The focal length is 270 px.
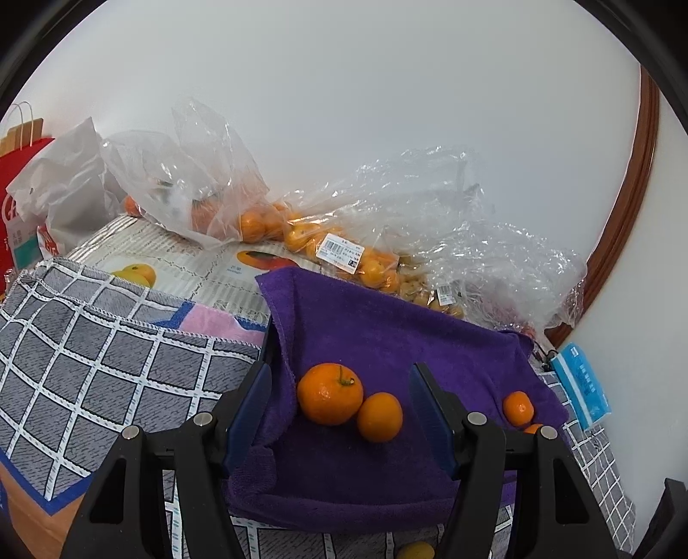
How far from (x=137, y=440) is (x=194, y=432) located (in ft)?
0.068

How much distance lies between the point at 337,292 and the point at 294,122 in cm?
27.3

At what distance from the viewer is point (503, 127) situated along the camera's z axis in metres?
0.320

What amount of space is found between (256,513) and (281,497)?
0.053 ft

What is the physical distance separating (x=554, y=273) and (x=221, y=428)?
35.9cm

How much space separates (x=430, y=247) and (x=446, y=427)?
1.100 ft

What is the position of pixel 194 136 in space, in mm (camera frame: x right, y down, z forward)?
(-126, -141, 172)

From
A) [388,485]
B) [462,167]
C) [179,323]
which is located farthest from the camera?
[462,167]

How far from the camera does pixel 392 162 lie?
305 mm

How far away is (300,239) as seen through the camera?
34.3 cm

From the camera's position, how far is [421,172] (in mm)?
308

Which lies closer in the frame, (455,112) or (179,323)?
(179,323)

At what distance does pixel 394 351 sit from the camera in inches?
10.18

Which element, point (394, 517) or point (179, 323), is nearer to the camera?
point (394, 517)

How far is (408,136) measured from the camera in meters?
0.344

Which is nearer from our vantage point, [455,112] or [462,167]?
[462,167]

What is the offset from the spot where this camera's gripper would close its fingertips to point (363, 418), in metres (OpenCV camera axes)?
(0.016, 0.043, 0.030)

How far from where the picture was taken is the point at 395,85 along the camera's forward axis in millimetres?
294

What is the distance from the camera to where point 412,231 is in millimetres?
361

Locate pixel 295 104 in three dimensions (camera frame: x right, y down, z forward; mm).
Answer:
(-65, -287, 309)

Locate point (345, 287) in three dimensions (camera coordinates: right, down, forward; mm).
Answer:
(5, -11, 261)

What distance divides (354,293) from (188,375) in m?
0.171

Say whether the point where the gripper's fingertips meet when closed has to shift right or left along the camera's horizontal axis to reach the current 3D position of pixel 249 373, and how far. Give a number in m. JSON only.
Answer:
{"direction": "left", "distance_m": 0.035}

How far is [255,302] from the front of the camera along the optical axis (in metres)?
0.245

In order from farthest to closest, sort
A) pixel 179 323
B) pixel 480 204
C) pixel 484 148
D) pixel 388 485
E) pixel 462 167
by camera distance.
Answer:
pixel 480 204 → pixel 484 148 → pixel 462 167 → pixel 179 323 → pixel 388 485

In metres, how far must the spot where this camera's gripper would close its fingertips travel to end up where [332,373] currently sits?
0.034

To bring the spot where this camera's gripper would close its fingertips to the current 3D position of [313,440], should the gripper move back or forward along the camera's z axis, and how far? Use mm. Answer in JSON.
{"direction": "forward", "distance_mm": 24}
